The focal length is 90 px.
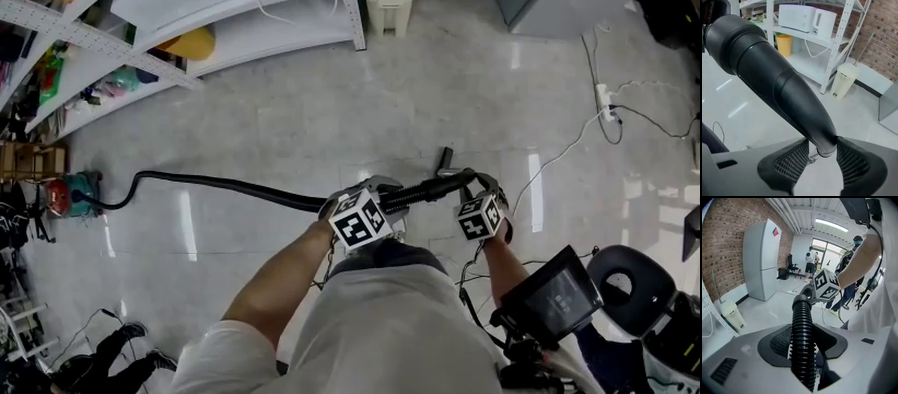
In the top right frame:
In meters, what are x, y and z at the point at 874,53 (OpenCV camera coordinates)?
(0.954, -0.617, 0.785)

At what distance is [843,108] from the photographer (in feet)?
2.99

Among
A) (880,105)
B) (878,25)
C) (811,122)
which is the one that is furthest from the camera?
(880,105)

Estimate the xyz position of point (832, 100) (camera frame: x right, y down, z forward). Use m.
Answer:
(0.395, 0.033, 0.994)

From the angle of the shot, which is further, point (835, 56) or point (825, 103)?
point (825, 103)

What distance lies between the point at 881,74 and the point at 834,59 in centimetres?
87.8

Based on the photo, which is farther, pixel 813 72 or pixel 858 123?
pixel 813 72

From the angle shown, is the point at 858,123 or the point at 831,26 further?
the point at 858,123

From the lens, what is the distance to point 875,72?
0.89 m

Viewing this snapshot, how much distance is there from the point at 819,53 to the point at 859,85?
860mm

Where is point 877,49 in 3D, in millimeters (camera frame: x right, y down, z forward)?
(971, -653, 718)

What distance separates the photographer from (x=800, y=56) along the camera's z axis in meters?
1.25

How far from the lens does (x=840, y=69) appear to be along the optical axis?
0.74 meters

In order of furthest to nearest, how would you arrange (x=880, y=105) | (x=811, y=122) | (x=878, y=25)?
1. (x=880, y=105)
2. (x=878, y=25)
3. (x=811, y=122)

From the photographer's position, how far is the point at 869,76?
0.99 m

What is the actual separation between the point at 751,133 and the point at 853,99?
123.3cm

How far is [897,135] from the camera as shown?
0.60m

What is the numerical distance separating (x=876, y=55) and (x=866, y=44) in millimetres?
222

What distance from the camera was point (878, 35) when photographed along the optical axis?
616mm

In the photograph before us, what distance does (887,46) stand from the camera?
600 mm

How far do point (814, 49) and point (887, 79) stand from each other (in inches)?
49.27

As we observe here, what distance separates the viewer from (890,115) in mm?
575

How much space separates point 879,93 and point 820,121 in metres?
1.49
